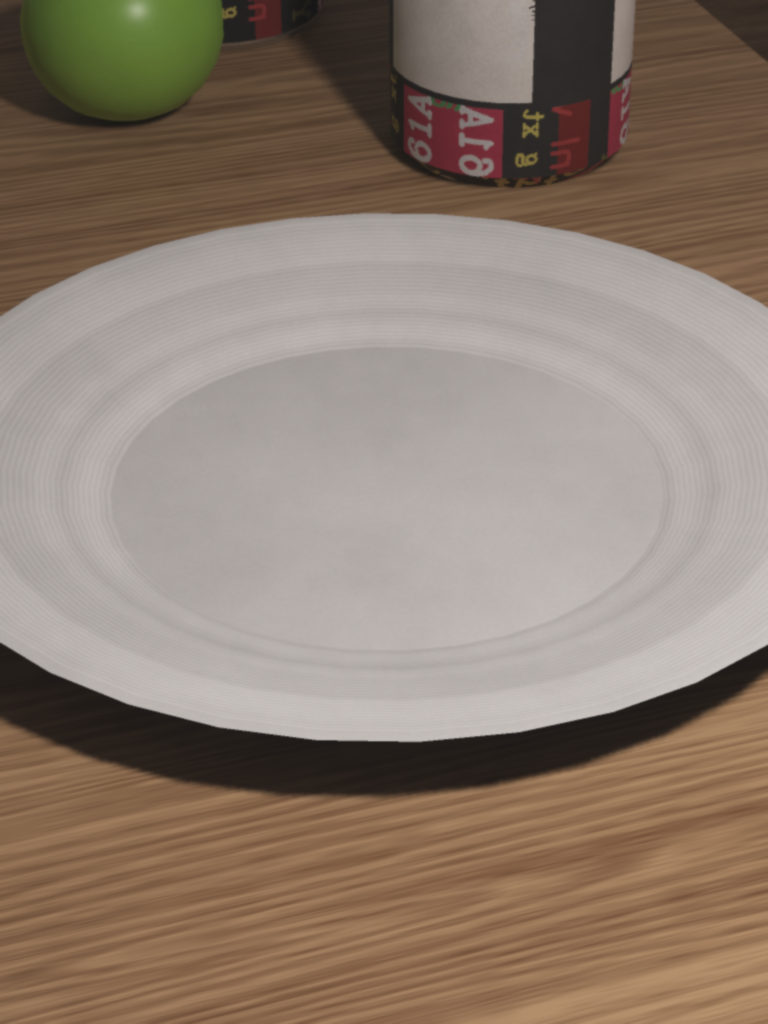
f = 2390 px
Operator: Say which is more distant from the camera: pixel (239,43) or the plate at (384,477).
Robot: Pixel (239,43) is further.
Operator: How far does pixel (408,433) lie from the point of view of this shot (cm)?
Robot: Roughly 60.2 cm from the viewpoint.
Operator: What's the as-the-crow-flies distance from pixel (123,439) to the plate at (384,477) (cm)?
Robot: Approximately 6.8 cm.
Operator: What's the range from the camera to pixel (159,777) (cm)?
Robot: Close to 49.8 cm.
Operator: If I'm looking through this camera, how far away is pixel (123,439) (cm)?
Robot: About 59.9 cm.
